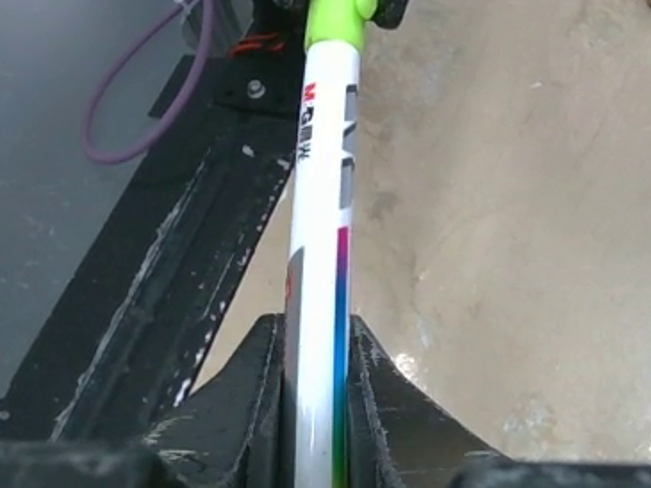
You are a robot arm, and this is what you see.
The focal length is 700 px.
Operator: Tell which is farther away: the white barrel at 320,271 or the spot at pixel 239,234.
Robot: the spot at pixel 239,234
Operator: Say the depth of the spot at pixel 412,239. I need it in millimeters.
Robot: 426 mm
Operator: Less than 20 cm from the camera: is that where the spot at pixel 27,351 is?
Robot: no
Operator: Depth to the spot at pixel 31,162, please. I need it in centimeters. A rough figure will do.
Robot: 53 cm
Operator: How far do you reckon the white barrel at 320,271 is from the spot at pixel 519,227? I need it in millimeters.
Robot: 328 mm
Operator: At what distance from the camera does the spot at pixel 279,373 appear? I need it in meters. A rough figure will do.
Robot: 0.11 m
